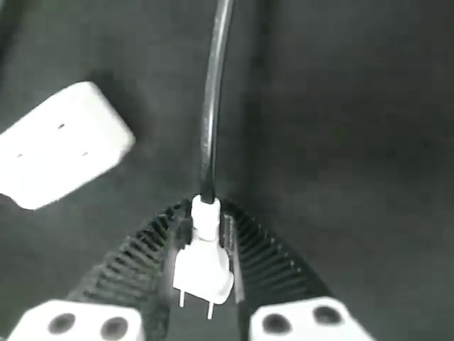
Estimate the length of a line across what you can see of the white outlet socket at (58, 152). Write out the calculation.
Actual size ≈ 3.3 cm
Edges: (29, 112), (82, 185)
Size in pixels = sqrt((82 - 29)^2 + (185 - 112)^2) = 90 px
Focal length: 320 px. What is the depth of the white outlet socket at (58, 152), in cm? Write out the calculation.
Depth = focal length * actual size / size in pixels = 320 * 3.3 / 90 = 11.7 cm
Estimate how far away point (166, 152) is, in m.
0.14
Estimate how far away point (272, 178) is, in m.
0.14
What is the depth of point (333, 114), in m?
0.12
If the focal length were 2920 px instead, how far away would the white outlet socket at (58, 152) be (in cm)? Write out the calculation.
Depth = focal length * actual size / size in pixels = 2920 * 3.3 / 90 = 107.1 cm
